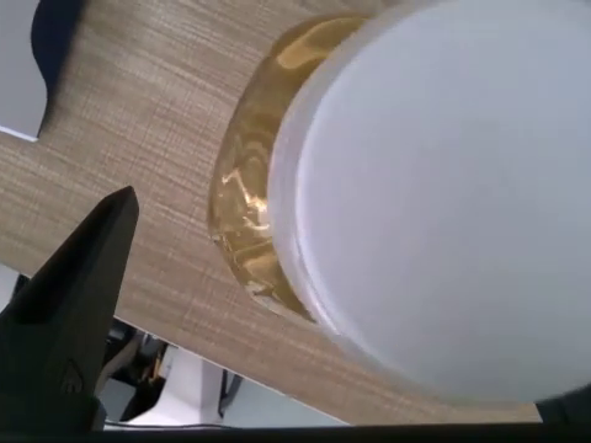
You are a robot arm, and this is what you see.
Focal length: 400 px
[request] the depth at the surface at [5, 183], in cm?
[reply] 19.3 cm
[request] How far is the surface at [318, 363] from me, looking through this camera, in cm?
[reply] 21.2 cm
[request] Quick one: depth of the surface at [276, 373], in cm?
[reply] 21.0 cm
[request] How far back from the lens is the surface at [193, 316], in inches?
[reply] 8.1 in
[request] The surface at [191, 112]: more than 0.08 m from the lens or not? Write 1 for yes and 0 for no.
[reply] 1
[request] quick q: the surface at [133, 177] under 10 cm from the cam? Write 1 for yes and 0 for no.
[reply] 0
